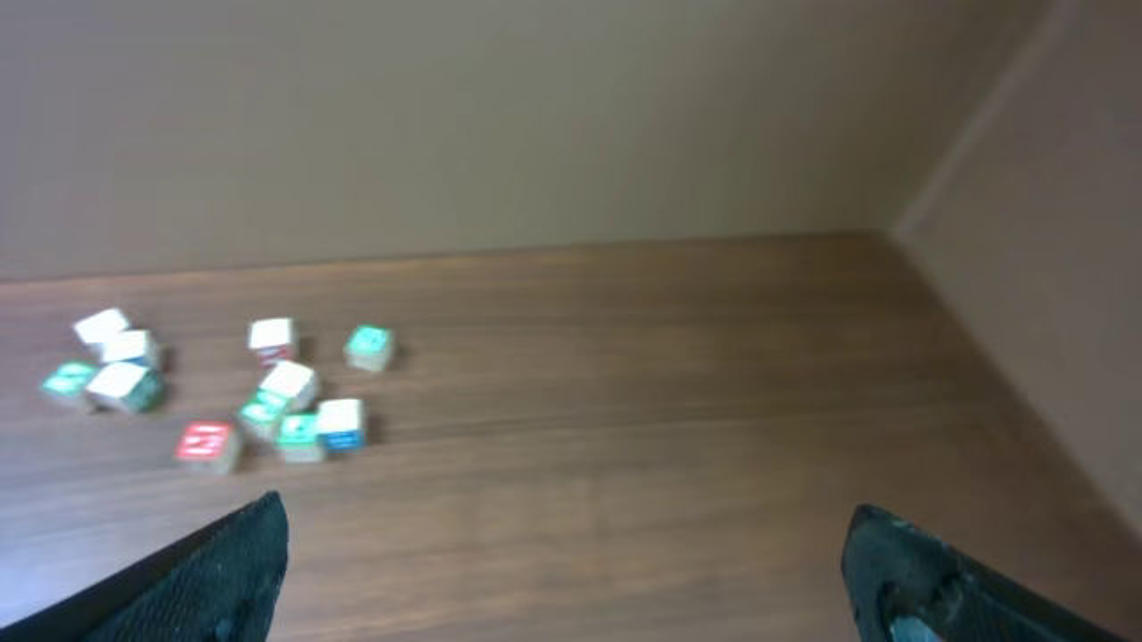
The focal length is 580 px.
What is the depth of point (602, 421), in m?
0.540
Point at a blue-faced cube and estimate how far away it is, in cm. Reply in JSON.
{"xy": [370, 341], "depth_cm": 53.7}
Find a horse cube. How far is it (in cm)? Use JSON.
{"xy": [272, 330], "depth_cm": 53.2}
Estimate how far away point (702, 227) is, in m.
0.710
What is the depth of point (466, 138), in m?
0.552
